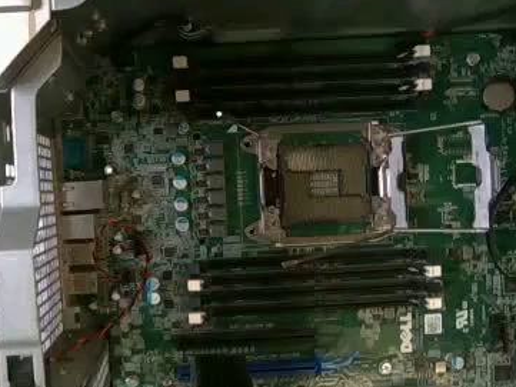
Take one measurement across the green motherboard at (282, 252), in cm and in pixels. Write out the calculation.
Real size ≈ 26.5 cm
Edges: (73, 255), (486, 250)
Size in pixels = √((486 − 73)² + (255 − 250)²) = 413 px
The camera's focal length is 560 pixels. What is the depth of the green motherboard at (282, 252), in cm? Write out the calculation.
Distance from the camera = focal length × real size ÷ size in pixels = 560 × 26.5 ÷ 413 = 35.9 cm
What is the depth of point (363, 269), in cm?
36.1
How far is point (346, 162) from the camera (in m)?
0.359
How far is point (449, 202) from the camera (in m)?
0.361
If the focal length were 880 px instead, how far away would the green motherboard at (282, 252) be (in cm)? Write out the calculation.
Distance from the camera = focal length × real size ÷ size in pixels = 880 × 26.5 ÷ 413 = 56.5 cm
